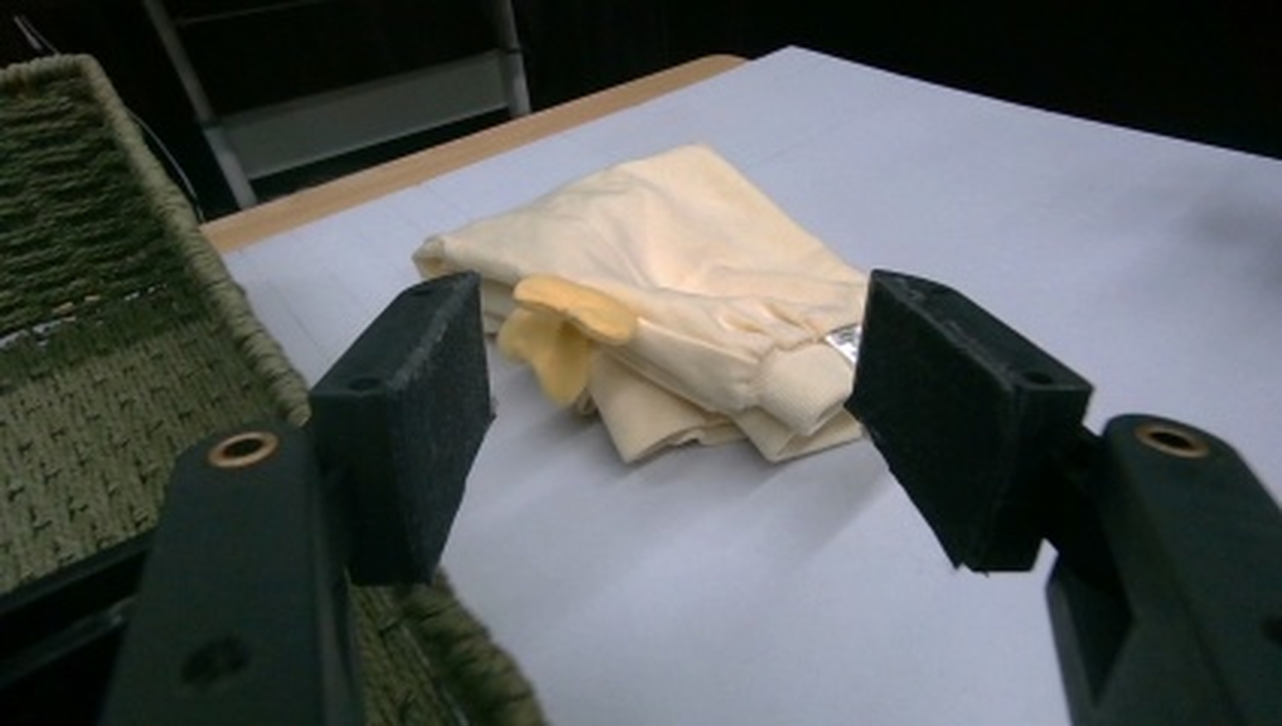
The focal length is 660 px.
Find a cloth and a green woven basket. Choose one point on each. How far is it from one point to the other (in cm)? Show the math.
Cloth: pixel (666, 294), depth ≈ 24.3 cm
Green woven basket: pixel (143, 364), depth ≈ 30.6 cm
Gap in the image plane ≈ 24.5 cm
Depth gap = 30.6 − 24.3 = 6.3 cm
Distance = √(gap in the image plane² + depth gap²) = √(24.5² + 6.3²) = 25.3 cm
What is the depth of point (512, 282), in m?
0.26
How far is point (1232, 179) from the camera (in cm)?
40.5
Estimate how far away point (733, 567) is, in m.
0.22
